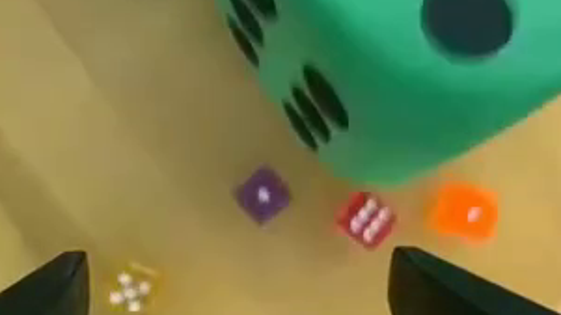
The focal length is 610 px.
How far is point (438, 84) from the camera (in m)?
0.11
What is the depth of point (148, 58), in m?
0.20
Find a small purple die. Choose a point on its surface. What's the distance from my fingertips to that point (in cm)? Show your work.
Where the fingertips would meet: at (256, 288), depth ≈ 10.9 cm
Small purple die: at (263, 194), depth ≈ 18.7 cm
Ahead = object depth - fingertip depth = 18.7 - 10.9 = 7.8 cm
Right of the fingertips ≈ 1.0 cm
Down from the fingertips ≈ -1.5 cm
Distance = sqrt(ahead^2 + right^2 + down^2) = sqrt(7.8^2 + 1.0^2 + (-1.5)^2) = 8.0 cm
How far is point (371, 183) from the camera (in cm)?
17.3
